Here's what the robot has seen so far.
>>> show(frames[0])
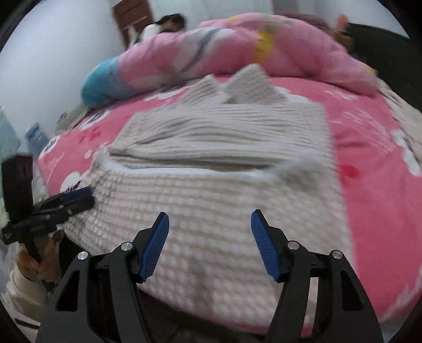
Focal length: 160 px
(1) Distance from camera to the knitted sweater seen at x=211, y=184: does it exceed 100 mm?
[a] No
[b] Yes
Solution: b
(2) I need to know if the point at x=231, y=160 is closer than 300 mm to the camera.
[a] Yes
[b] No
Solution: a
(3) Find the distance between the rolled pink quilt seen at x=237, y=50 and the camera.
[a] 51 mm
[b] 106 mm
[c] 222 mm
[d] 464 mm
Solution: d
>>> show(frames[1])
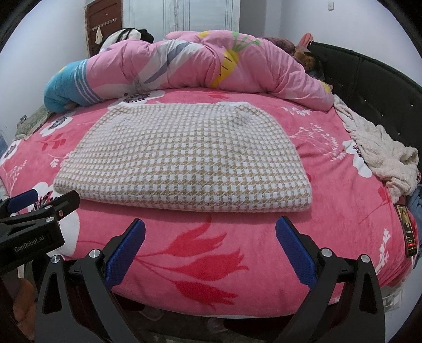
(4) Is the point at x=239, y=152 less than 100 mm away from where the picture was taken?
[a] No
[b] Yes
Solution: a
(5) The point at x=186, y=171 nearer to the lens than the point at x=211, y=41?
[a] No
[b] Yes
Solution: b
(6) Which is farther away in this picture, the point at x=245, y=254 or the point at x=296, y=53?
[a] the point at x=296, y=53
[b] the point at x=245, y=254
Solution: a
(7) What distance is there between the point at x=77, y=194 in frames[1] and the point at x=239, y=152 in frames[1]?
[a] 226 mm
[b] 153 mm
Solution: a
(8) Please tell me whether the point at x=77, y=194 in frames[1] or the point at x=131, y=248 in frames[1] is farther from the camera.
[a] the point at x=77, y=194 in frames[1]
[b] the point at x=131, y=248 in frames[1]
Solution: a
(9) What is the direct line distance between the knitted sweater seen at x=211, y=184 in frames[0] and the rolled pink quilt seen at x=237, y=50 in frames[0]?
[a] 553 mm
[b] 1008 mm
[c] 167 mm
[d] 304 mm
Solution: a
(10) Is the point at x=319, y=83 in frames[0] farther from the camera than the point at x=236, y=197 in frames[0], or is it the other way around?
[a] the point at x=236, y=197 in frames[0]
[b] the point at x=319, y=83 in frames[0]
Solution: b
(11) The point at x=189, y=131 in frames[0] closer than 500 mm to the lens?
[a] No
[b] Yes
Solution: b
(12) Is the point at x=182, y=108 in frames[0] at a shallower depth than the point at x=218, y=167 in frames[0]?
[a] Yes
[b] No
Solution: b
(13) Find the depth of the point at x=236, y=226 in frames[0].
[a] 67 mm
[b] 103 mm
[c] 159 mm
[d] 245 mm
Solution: c
